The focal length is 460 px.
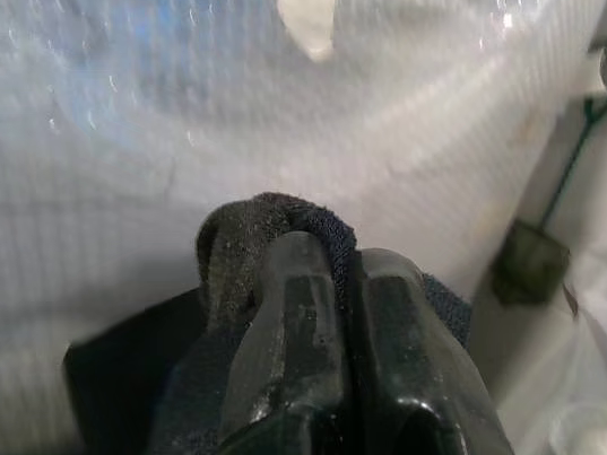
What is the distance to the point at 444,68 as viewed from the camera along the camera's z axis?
0.270 meters

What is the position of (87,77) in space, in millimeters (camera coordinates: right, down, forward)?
(-84, -59, 173)

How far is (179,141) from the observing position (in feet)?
0.657

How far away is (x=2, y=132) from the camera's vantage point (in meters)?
0.165

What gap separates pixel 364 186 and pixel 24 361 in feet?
0.643

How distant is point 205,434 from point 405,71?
0.230m

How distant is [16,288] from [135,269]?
4.9 centimetres

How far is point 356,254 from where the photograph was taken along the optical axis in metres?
0.091

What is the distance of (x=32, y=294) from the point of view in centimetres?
19.7

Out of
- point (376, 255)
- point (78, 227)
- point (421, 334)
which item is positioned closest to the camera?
point (421, 334)

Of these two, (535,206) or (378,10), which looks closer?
(378,10)

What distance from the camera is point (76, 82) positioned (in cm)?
17.1

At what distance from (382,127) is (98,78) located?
0.151 m

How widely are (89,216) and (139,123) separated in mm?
45

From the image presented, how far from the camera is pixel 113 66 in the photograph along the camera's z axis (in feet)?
0.579

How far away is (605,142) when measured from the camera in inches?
18.45

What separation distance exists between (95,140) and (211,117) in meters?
0.050

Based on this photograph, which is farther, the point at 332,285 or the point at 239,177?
the point at 239,177

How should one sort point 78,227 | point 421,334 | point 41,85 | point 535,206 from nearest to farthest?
point 421,334 → point 41,85 → point 78,227 → point 535,206

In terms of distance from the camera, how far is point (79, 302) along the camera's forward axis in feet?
0.685

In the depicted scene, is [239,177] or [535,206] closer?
[239,177]

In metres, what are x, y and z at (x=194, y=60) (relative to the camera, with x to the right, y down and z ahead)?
(-0.047, -0.072, 0.192)

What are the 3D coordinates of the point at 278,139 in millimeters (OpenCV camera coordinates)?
(-13, -44, 225)
